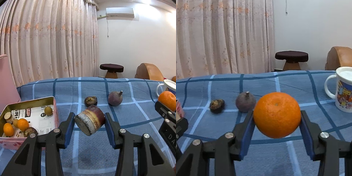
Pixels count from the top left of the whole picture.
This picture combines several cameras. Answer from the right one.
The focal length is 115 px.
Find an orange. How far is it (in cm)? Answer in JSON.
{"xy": [277, 114], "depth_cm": 9.3}
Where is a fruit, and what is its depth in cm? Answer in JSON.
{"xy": [246, 102], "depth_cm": 25.6}
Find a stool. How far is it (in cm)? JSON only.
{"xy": [291, 60], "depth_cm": 197.4}
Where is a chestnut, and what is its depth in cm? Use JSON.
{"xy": [217, 105], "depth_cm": 26.2}
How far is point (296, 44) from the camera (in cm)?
235.5
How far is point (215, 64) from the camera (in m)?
1.25
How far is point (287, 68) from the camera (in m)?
2.09
